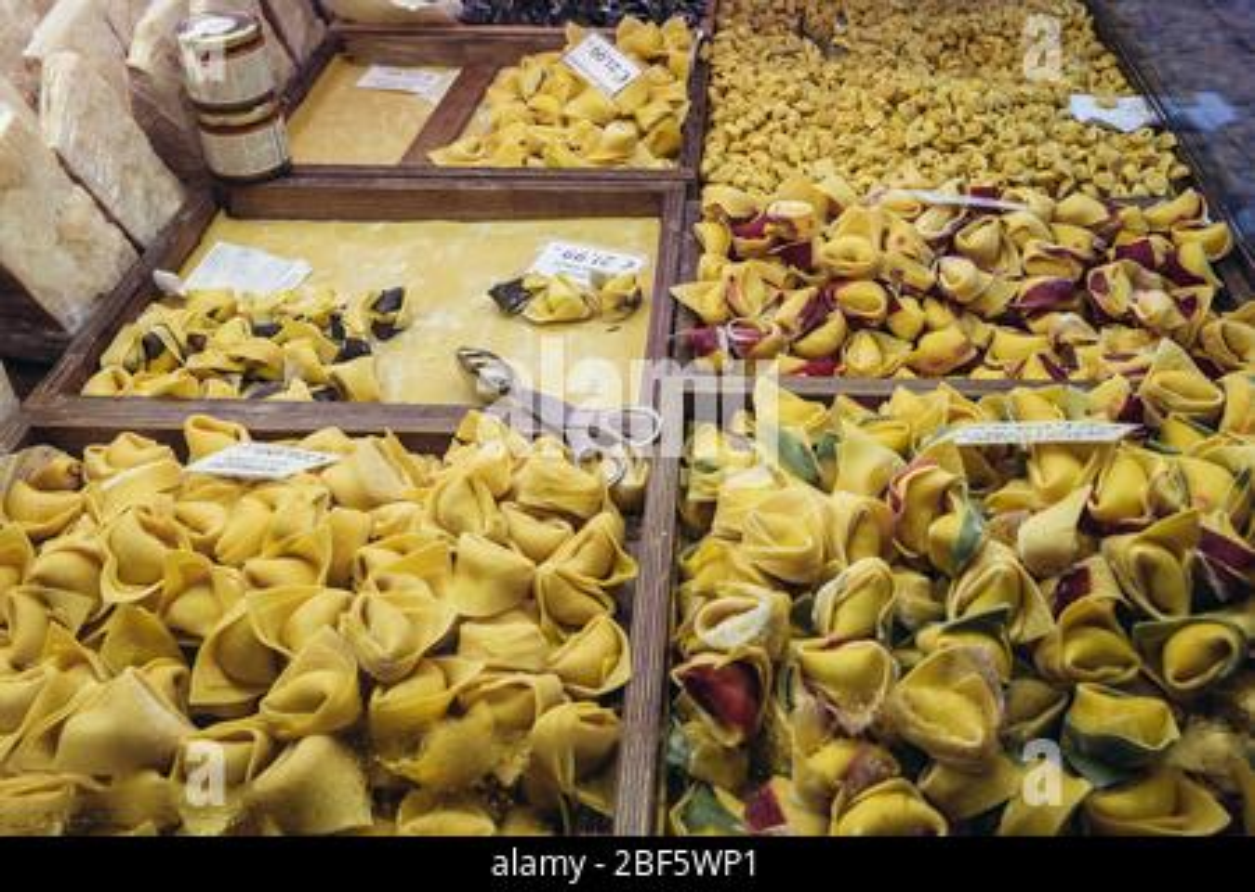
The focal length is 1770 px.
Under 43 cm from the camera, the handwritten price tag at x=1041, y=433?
no

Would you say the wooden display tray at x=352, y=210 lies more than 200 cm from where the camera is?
no

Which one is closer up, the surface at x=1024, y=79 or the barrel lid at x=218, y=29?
the barrel lid at x=218, y=29

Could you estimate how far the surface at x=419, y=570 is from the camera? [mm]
around 959 mm

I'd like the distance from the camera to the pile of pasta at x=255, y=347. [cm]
around 117.5 cm

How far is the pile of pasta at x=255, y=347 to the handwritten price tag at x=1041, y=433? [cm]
around 51.8 cm

